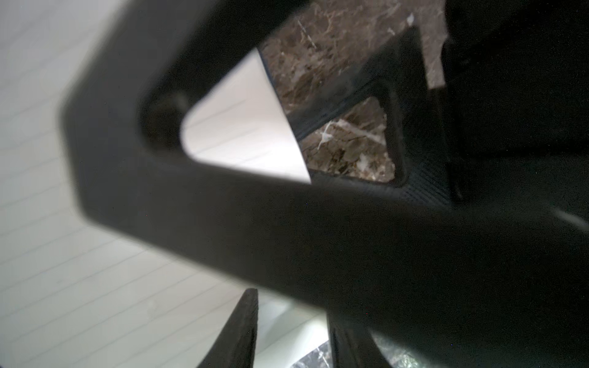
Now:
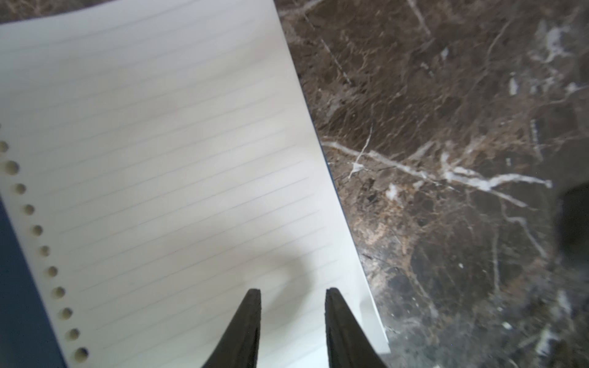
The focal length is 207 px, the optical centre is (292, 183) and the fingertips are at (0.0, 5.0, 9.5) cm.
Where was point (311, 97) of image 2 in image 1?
[273, 61]
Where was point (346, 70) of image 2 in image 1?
[311, 33]
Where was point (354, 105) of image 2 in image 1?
[321, 70]
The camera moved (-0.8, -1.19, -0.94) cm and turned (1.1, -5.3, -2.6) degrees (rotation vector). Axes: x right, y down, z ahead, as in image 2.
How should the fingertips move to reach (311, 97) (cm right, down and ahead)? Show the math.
Same point in image 1: (273, 61)
Lens distortion: small
With the camera's turn undone = (273, 61) rotated by (-1.1, 5.3, 2.6) degrees = (298, 66)
Shift in y = 66 - 97 = -31 px
Pixels from centre = 66 - 183 = -117 px
Depth = (focal length · move down - pixels from centre · move ahead) / shift = (207 · (-1.19) - (-117) · (-0.94)) / (-31) = (-246.33 - 109.98) / (-31) = -356.31 / (-31) = 11.5 cm
Right of the camera ≈ 1.1 cm
Down from the camera ≈ -4.5 cm
Offset = (right, down, depth) - fingertips = (1.1, -4.5, 11.5) - (0.0, 5.0, 9.5) = (1.1, -9.5, 2.0) cm
If I closed now, would that point be between the fingertips? no
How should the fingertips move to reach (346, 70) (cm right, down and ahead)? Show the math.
Same point in image 1: (311, 33)
Lens distortion: small
With the camera's turn undone = (311, 33) rotated by (-1.1, 5.3, 2.6) degrees = (337, 38)
Shift in y = 38 - 70 = -32 px
Pixels from centre = 38 - 183 = -145 px
Depth = (focal length · move down - pixels from centre · move ahead) / shift = (207 · (-1.19) - (-145) · (-0.94)) / (-32) = (-246.33 - 136.3) / (-32) = -382.63 / (-32) = 12.0 cm
Right of the camera ≈ 3.1 cm
Down from the camera ≈ -6.2 cm
Offset = (right, down, depth) - fingertips = (3.1, -6.2, 12.0) - (0.0, 5.0, 9.5) = (3.1, -11.2, 2.5) cm
If I closed now, would that point be between the fingertips? no
